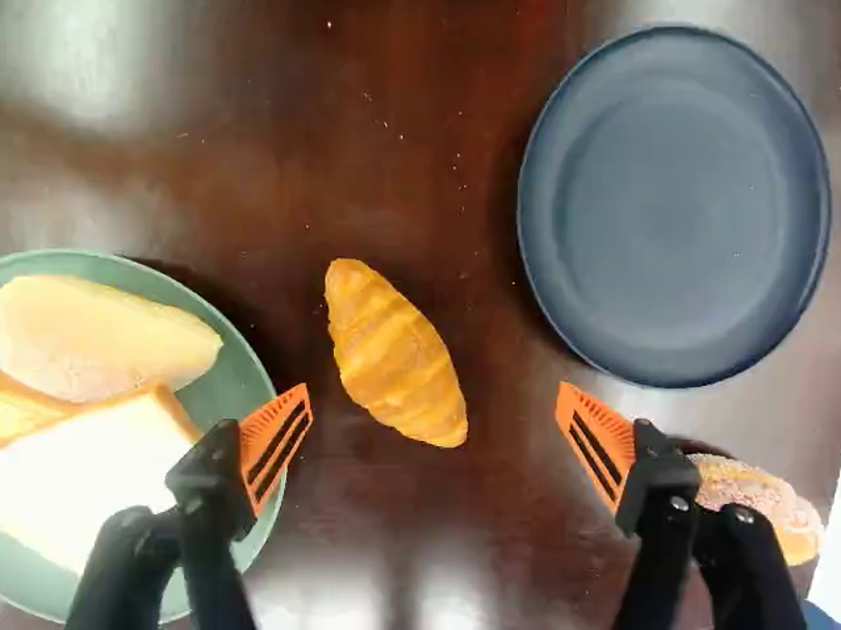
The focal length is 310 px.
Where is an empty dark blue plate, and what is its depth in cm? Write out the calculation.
Pixel: (674, 202)
Opposite edges: (674, 25), (674, 387)
Size in the image = 387 − 25 = 362 px
Actual size ≈ 25.8 cm
Distance from the camera = focal length × actual size / size in the image = 310 × 25.8 / 362 = 22.1 cm
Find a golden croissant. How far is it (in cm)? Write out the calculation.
Pixel: (394, 356)
Opposite edges: (359, 260), (419, 440)
Size in the image = √((419 − 359)² + (440 − 260)²) = 190 px
Actual size ≈ 12.1 cm
Distance from the camera = focal length × actual size / size in the image = 310 × 12.1 / 190 = 19.7 cm
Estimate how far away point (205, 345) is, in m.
0.184
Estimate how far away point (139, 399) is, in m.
0.146
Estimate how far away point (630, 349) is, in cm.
23.6
